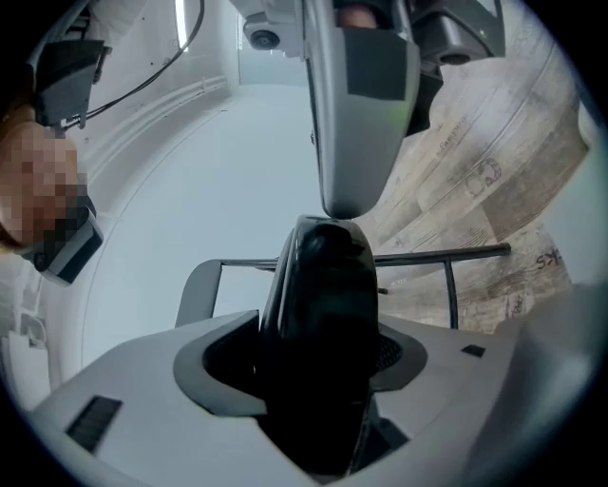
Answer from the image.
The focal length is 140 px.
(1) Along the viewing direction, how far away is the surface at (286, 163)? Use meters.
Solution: About 1.360 meters.
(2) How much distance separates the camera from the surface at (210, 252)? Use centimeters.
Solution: I'd estimate 85.1 centimeters.
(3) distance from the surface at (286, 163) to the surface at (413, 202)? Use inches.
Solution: Around 49.7 inches, point to point.
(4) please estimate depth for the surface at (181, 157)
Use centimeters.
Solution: Close to 127.7 centimeters.
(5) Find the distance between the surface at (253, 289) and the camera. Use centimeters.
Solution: Approximately 85.8 centimeters.
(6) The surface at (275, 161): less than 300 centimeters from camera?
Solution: yes
